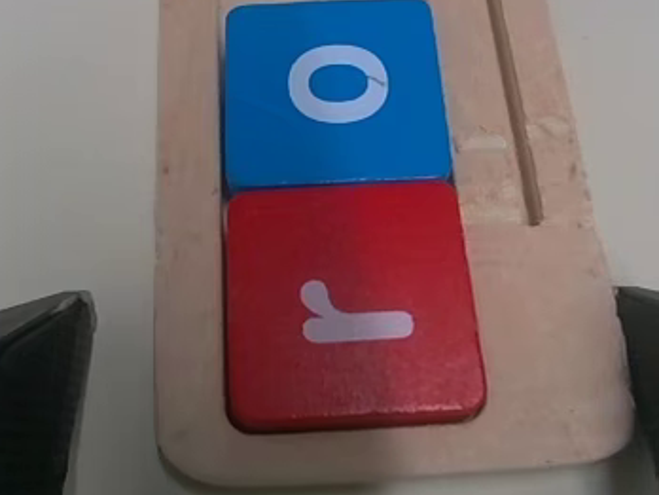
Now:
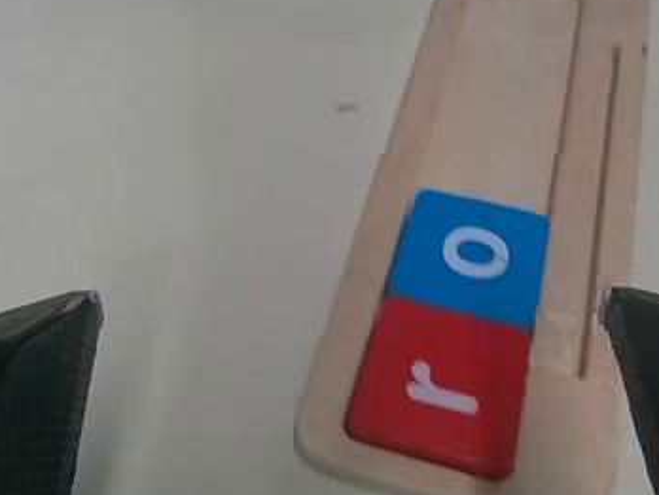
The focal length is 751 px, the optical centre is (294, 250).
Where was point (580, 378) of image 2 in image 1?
[536, 225]
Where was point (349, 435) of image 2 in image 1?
[240, 429]
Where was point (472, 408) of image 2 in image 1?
[405, 327]
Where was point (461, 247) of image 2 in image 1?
[314, 81]
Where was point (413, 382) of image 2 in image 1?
[309, 316]
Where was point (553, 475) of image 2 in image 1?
[542, 380]
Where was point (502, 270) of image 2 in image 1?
[384, 97]
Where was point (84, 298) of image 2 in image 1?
on the gripper
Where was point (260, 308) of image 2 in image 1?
[51, 264]
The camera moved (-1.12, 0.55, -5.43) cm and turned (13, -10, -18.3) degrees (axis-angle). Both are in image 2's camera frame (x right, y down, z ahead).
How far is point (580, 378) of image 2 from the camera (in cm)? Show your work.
Same point in image 1: (536, 225)
Lens distortion: small
Without the rotation = (536, 225) rotated by (-13, 10, 18.3) degrees = (666, 509)
Parallax in y = 509 − 378 = 131 px
Pixels from centre = 509 − 250 = 259 px
Depth = (focal length × move down − pixels from centre × move ahead) ÷ parallax = (751 × 0.55 − 259 × (-5.43)) ÷ 131 = (413.05 − (-1406.37)) ÷ 131 = 1819.42 ÷ 131 = 13.9 cm
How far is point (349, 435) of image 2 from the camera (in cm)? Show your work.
Same point in image 1: (240, 429)
Lens distortion: small
Without the rotation = (240, 429) rotated by (-13, 10, 18.3) degrees = (284, 611)
Parallax in y = 611 − 435 = 176 px
Pixels from centre = 611 − 250 = 361 px
Depth = (focal length × move down − pixels from centre × move ahead) ÷ parallax = (751 × 0.55 − 361 × (-5.43)) ÷ 176 = (413.05 − (-1960.23)) ÷ 176 = 2373.28 ÷ 176 = 13.5 cm
